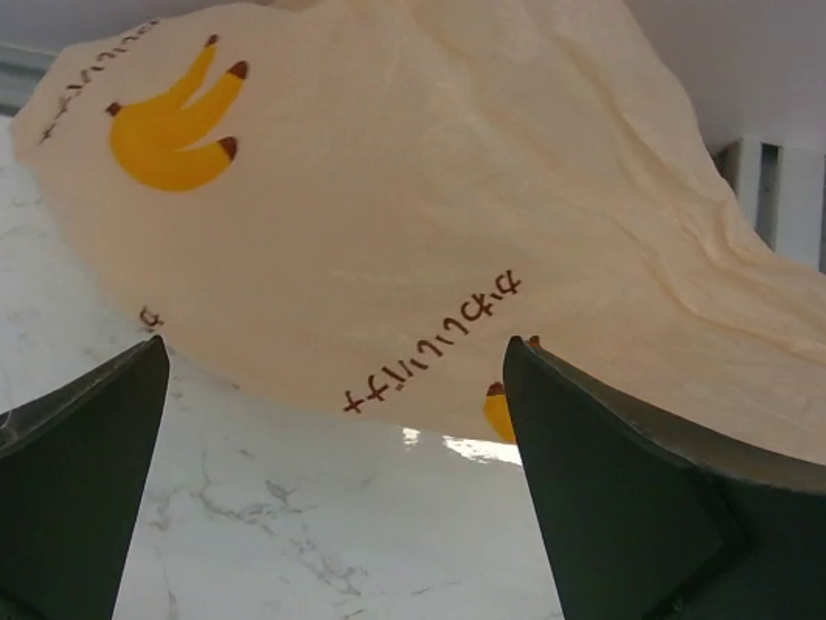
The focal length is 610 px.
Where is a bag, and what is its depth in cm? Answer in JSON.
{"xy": [393, 170], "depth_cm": 19.1}
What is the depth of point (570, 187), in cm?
20.2
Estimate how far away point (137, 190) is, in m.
0.22
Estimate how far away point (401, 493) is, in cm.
26.4
